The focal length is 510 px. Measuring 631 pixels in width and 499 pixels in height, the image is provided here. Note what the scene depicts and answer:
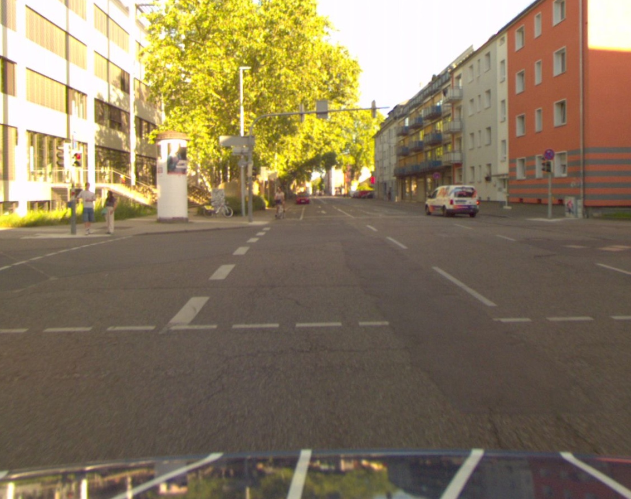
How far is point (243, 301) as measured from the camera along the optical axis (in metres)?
7.40

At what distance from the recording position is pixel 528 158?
30961 millimetres

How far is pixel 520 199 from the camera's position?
3251cm

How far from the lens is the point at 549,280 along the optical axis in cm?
884

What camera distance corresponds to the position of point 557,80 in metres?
27.0

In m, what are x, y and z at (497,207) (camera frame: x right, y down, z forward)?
(13.28, -3.19, 36.97)

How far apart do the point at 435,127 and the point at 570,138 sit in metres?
28.9

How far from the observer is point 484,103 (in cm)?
3806

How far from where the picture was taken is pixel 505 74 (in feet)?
113

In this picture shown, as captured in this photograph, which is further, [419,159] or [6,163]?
[419,159]

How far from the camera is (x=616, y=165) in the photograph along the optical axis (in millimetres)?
24296

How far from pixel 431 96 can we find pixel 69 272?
168ft

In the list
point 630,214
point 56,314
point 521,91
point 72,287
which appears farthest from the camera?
point 521,91

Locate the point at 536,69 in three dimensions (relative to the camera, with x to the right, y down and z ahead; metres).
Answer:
(13.14, -10.68, 29.29)

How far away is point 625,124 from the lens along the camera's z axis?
23990mm

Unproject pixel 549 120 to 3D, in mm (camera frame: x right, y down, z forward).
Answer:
(13204, -7281, 28070)

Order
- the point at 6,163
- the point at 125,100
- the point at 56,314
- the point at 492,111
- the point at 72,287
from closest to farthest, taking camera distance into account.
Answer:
the point at 56,314
the point at 72,287
the point at 6,163
the point at 492,111
the point at 125,100

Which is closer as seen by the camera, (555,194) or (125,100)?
(555,194)

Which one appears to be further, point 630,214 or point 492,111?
point 492,111

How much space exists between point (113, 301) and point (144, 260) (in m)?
3.89

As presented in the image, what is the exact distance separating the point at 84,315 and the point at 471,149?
39.3m

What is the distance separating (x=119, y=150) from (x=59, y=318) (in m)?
41.8

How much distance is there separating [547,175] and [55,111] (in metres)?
31.0
